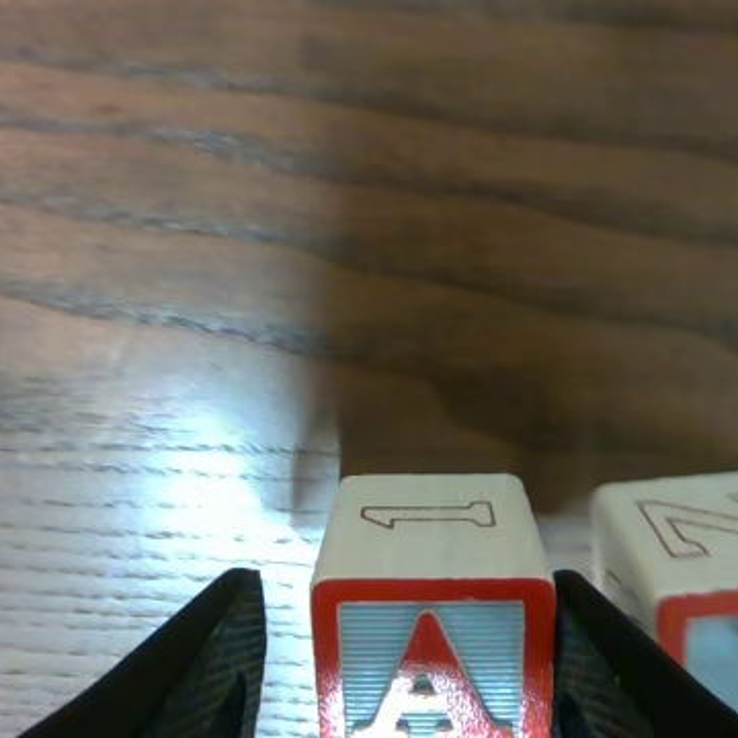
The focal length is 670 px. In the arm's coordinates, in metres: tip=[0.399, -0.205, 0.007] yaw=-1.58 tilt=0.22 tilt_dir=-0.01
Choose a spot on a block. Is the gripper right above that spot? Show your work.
Block: at (435, 587)
Going straight down, the gripper lands at: (390, 605)
Gap right in the image ≈ 0.005 m
Gap up in the image ≈ 0.011 m
Image right, in the arm's axes = (cos(yaw), sin(yaw)) = (cos(-1.58), sin(-1.58)) = (-0.009, -1.000)
Image up, in the arm's axes = (-sin(yaw), cos(yaw)) = (1.000, -0.009)
Move = gap right × image right + gap up × image up = 0.005 × (-0.009, -1.000) + 0.011 × (1.000, -0.009) = (0.011, -0.005) m
New position = tip + move = (0.399, -0.205) + (0.011, -0.005) = (0.410, -0.210) m
Length of the move = √(0.011² + (-0.005)²) = 0.012 m
Lined up (within 0.02 m)? 0.012 < 0.02, so yes
